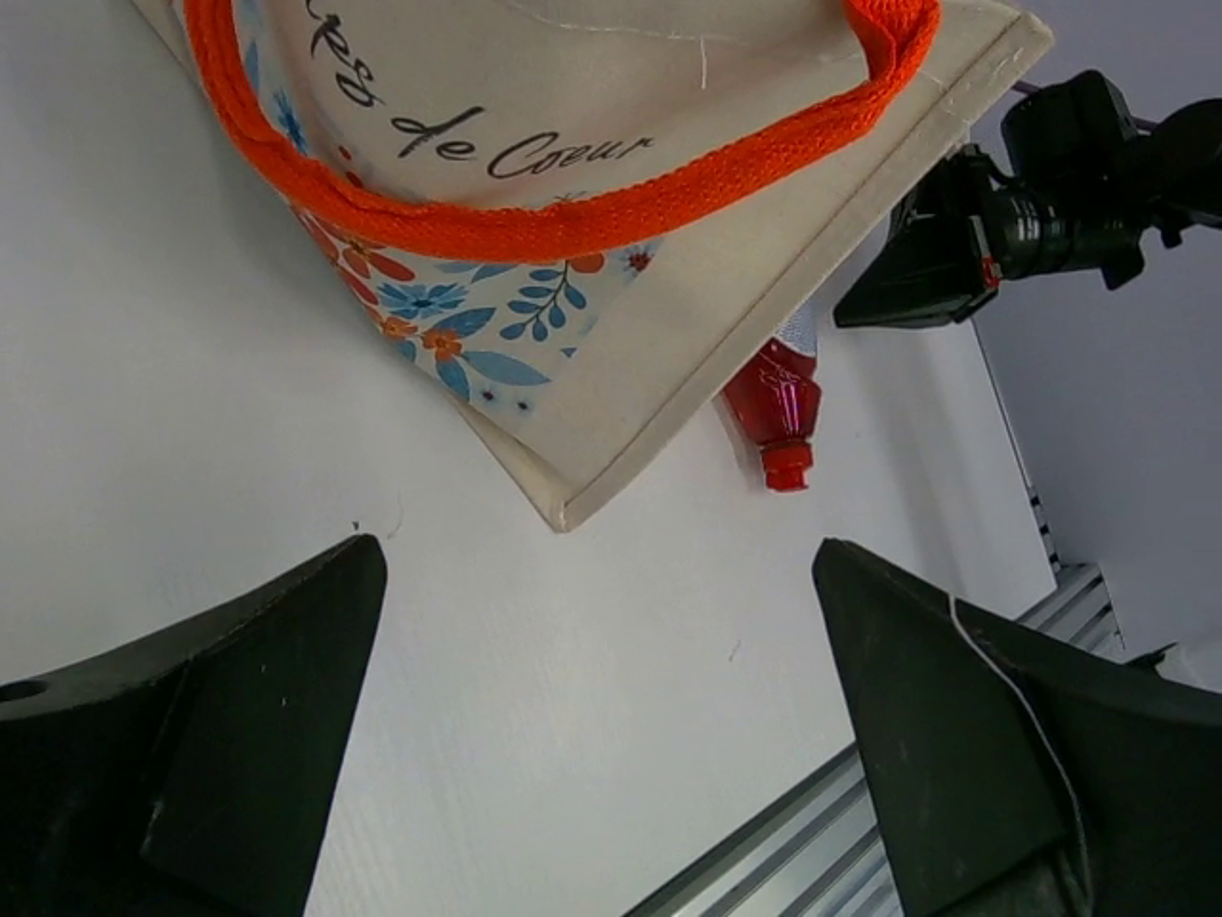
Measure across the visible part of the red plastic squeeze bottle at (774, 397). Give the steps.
Physical size ≈ 5.6 cm
Endpoints: (728, 401), (820, 394)
Size in the image = √((820 − 728)² + (401 − 394)²) = 92 px
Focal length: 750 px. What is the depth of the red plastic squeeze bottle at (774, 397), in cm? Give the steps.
Distance from the camera = focal length × physical size / size in the image = 750 × 5.6 / 92 = 45.7 cm
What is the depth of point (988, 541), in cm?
63.3
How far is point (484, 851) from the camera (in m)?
0.312
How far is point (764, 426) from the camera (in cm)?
44.7
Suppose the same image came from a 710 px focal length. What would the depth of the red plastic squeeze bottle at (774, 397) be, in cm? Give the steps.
Distance from the camera = focal length × physical size / size in the image = 710 × 5.6 / 92 = 43.2 cm
